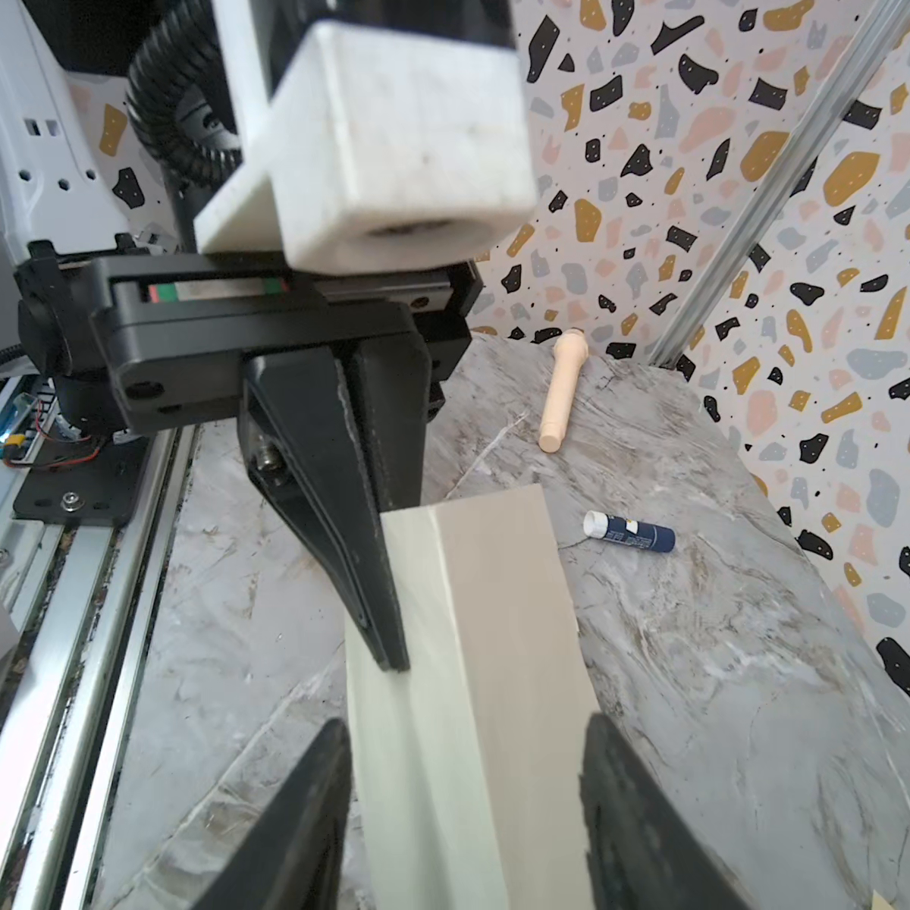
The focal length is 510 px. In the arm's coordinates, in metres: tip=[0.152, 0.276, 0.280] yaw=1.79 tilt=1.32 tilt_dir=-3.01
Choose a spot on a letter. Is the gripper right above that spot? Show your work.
Letter: at (482, 631)
Where the gripper would land: (383, 839)
Gap right in the image ≈ 0.007 m
Gap up in the image ≈ 0.025 m
Image right, in the arm's axes = (cos(yaw), sin(yaw)) = (cos(1.79), sin(1.79)) = (-0.217, 0.976)
Image up, in the arm's axes = (-sin(yaw), cos(yaw)) = (-0.976, -0.217)
Move = gap right × image right + gap up × image up = 0.007 × (-0.217, 0.976) + 0.025 × (-0.976, -0.217) = (-0.026, 0.001) m
Goal = tip + move = (0.152, 0.276) + (-0.026, 0.001) = (0.126, 0.277) m
Distance to move = √((-0.026)² + 0.001²) = 0.026 m
Lined up (within 0.02 m)? 0.026 ≥ 0.02, so no
